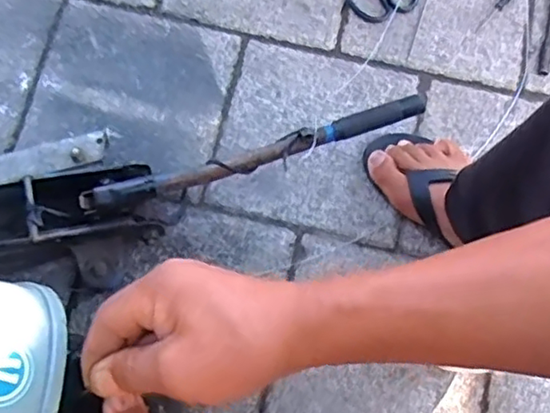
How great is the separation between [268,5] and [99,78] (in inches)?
9.80

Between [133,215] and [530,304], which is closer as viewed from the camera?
[530,304]

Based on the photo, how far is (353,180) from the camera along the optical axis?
2.632ft

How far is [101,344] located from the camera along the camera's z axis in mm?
378

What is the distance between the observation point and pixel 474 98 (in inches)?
33.03

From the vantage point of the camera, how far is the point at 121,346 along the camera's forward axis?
0.376m

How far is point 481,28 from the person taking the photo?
2.806 feet

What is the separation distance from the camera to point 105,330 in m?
0.376

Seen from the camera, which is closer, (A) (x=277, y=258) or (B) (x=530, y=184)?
(B) (x=530, y=184)

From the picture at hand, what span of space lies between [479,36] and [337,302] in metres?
0.635

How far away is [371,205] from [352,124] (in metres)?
0.165

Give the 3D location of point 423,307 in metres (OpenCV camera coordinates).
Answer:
(0.076, 0.052, 0.321)

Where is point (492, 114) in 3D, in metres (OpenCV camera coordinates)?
(0.288, -0.122, 0.832)

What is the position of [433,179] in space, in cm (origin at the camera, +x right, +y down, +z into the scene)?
(19.0, -3.2, 75.0)

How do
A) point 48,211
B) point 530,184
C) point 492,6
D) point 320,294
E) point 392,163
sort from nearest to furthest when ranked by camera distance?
1. point 320,294
2. point 530,184
3. point 48,211
4. point 392,163
5. point 492,6

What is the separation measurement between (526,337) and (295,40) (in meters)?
0.624

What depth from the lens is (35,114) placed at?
31.78 inches

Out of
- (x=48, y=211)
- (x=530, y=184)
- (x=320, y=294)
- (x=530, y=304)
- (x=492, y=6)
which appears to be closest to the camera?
(x=530, y=304)

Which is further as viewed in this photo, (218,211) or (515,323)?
(218,211)

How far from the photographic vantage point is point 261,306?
352mm

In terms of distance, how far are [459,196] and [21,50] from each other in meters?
0.593

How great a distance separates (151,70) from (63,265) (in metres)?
0.277

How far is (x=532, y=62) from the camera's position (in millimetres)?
847
